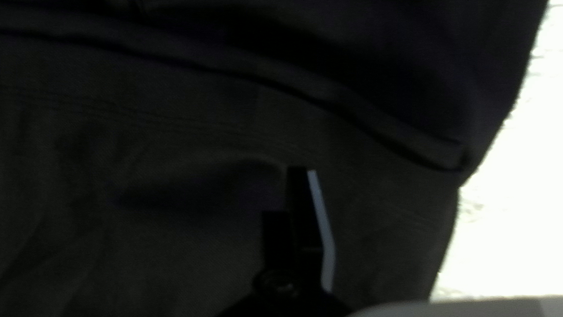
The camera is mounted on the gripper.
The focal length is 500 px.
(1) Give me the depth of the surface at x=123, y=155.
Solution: I'd say 19.3 centimeters.
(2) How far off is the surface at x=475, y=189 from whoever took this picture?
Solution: About 20.9 centimeters from the camera.
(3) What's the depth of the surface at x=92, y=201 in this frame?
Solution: That's 20.2 centimeters.
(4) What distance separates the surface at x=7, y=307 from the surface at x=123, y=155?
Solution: Best guess: 9.5 centimeters.
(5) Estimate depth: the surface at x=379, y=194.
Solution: I'd estimate 19.0 centimeters.
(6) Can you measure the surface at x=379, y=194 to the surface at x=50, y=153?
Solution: That's roughly 12.6 centimeters.
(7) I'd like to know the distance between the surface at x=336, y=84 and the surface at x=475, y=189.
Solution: Roughly 7.4 centimeters.
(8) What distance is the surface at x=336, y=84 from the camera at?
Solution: 18.0 centimeters from the camera.
